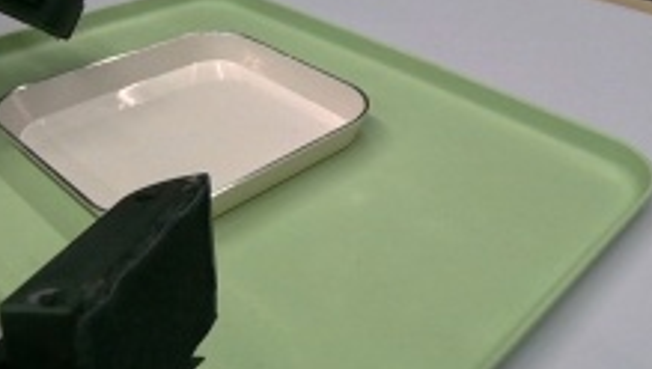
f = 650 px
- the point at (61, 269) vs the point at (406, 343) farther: the point at (406, 343)
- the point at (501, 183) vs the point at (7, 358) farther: the point at (501, 183)
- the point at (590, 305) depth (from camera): 25.2 cm
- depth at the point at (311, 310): 25.0 cm
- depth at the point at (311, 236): 28.4 cm
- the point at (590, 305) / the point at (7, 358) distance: 23.2 cm
